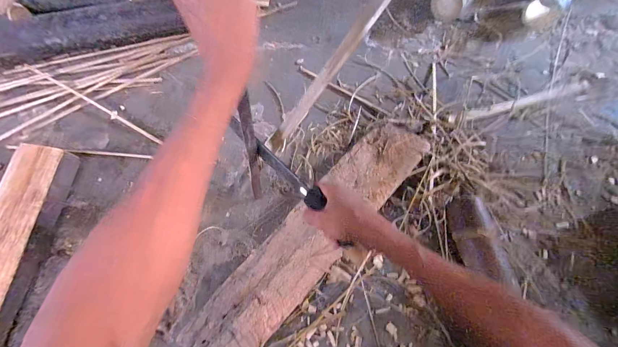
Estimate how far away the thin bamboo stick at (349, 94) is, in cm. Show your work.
Edges: (298, 65), (387, 116)
Physical size ≈ 24.2 cm
Apparent size = √((387 - 298)² + (116 - 65)²) = 103 px
Focal length ≈ 280 px
Depth = focal length × physical size / apparent size = 280 × 24.2 / 103 = 65.8 cm
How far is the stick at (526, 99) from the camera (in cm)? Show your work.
Edges: (448, 121), (588, 84)
Physical size ≈ 33.0 cm
Apparent size = √((588 - 448)² + (121 - 84)²) = 145 px
Depth = focal length × physical size / apparent size = 280 × 33.0 / 145 = 63.7 cm
